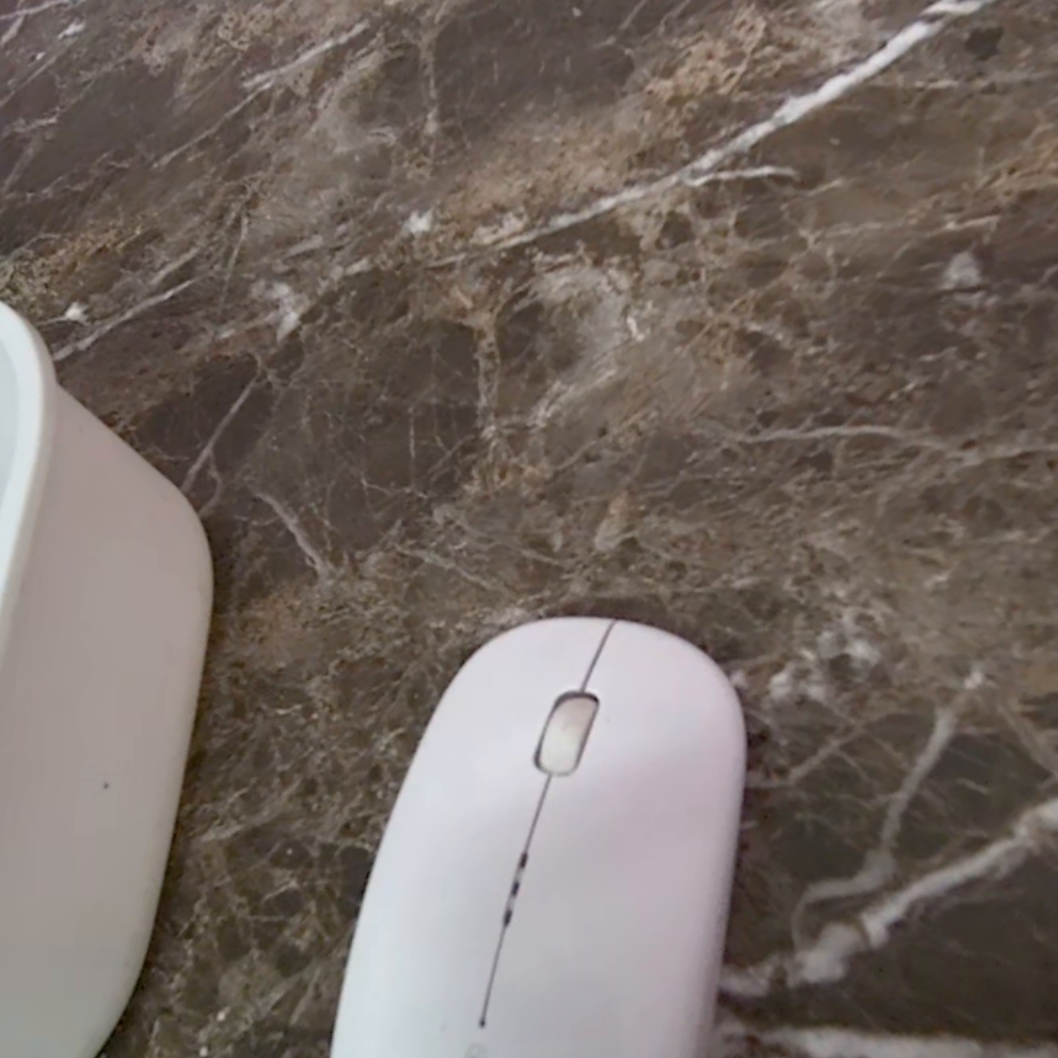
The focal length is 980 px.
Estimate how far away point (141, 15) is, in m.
0.361
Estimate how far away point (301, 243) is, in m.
0.277
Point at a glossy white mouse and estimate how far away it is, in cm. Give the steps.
Pixel: (523, 1023)
Edge pixels: (350, 961), (712, 1020)
Span in the image = sqrt((712 - 350)^2 + (1020 - 961)^2) = 367 px
Real span ≈ 5.7 cm
Distance = focal length * real span / span in the image = 980 * 5.7 / 367 = 15.2 cm
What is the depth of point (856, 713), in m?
0.172
